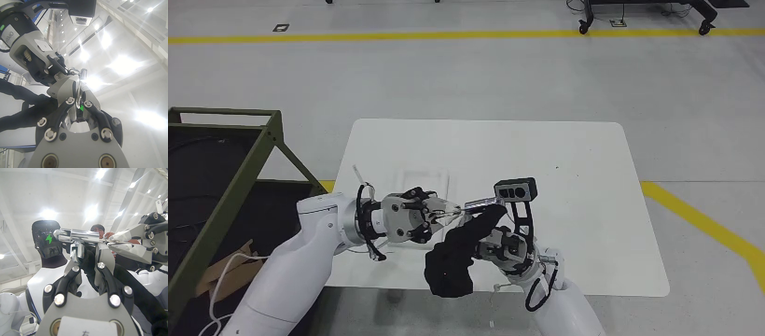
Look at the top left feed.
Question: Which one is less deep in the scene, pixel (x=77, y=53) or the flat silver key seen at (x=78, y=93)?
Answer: The flat silver key seen at (x=78, y=93) is closer to the camera.

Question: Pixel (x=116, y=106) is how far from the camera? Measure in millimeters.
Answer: Pixel (x=116, y=106) sits about 3792 mm away.

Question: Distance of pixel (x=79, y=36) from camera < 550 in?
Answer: Yes.

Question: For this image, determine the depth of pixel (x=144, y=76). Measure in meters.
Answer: About 3.614 m.

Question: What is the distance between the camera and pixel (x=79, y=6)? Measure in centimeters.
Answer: About 8.8 cm.

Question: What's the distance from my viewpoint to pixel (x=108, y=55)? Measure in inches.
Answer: Depth: 187.1 in.

